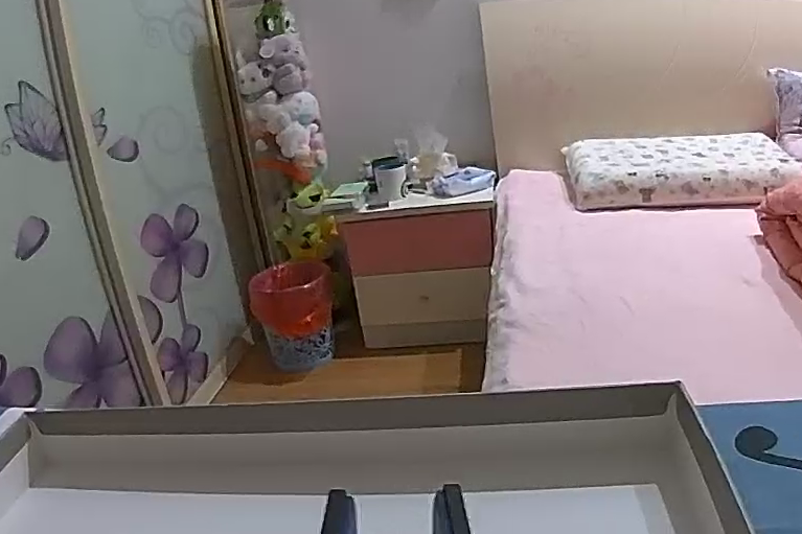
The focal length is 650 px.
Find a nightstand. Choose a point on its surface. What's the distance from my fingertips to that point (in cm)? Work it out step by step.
Where the fingertips would meet: pixel (400, 523), depth: about 12.9 cm
Nightstand: pixel (421, 254), depth: about 187.9 cm
Ahead = object depth - fingertip depth = 187.9 - 12.9 = 175.0 cm
Right of the fingertips: about 7.7 cm
Down from the fingertips: about -30.4 cm
Total distance = sqrt(ahead^2 + right^2 + down^2) = sqrt(175.0^2 + 7.7^2 + (-30.4)^2) = 177.8 cm
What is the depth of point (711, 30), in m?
1.654
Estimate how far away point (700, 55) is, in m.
1.694
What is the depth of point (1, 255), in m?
1.136
